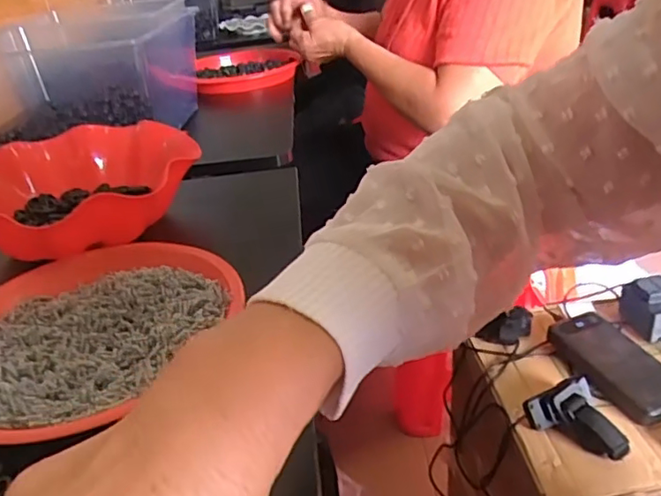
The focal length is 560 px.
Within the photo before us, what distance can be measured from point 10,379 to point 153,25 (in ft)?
2.51

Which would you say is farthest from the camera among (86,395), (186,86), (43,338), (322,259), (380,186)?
(186,86)

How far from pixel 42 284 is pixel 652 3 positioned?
0.41 meters

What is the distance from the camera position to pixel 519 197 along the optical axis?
27.3 centimetres

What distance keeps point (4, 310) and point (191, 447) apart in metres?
0.28

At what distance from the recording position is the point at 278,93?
100.8 cm

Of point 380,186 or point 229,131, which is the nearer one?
point 380,186

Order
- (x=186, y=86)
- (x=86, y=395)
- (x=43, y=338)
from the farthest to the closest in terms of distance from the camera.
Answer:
(x=186, y=86)
(x=43, y=338)
(x=86, y=395)

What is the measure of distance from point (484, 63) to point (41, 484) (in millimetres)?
758

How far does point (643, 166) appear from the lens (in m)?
0.26

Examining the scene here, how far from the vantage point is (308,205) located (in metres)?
1.14

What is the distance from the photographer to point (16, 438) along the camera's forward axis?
27.1cm

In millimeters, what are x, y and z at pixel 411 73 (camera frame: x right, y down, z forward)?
(120, -259, 842)

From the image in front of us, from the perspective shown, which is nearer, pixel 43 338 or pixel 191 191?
pixel 43 338

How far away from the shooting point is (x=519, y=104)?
0.29 m

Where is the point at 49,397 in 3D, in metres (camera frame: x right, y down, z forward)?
(-0.156, 0.083, 0.306)

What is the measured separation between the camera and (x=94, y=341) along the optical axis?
35.2cm

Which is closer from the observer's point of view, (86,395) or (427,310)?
(427,310)

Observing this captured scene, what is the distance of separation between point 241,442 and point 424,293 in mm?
105

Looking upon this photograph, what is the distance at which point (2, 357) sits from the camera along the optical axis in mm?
343

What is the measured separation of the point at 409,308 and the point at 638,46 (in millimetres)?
149

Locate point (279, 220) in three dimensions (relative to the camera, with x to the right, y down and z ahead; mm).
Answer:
(-56, -30, 614)

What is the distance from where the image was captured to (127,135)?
23.62 inches
